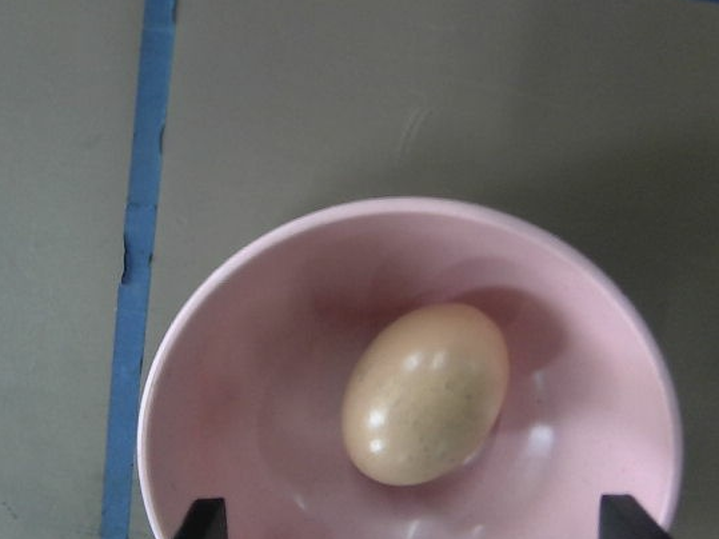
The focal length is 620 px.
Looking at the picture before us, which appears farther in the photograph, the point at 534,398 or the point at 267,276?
the point at 534,398

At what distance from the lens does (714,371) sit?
7.86 inches

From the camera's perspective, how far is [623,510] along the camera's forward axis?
0.133 metres

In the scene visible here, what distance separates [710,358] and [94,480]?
215mm

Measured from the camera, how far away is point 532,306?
0.173m

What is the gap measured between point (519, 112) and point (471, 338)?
0.235 ft

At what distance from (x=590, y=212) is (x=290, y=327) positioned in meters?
0.100

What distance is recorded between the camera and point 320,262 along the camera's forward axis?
16.8 cm

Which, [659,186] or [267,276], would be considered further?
[659,186]

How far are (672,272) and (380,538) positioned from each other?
12.6cm

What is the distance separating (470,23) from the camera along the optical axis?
18.6 cm

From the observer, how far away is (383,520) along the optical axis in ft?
0.657

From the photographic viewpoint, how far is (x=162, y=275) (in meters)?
0.204

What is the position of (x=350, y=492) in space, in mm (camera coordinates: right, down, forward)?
(-3, 74, 203)

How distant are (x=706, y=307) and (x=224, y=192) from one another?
15.8 cm

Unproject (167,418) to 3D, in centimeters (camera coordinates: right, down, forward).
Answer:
(-5.0, 3.9, 16.0)

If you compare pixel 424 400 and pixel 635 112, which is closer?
pixel 424 400

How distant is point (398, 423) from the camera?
6.61 inches

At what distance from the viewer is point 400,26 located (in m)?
0.187

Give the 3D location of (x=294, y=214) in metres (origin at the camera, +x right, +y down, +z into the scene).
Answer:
(-0.021, -0.018, 0.198)

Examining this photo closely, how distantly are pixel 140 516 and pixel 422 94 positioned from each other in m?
0.176
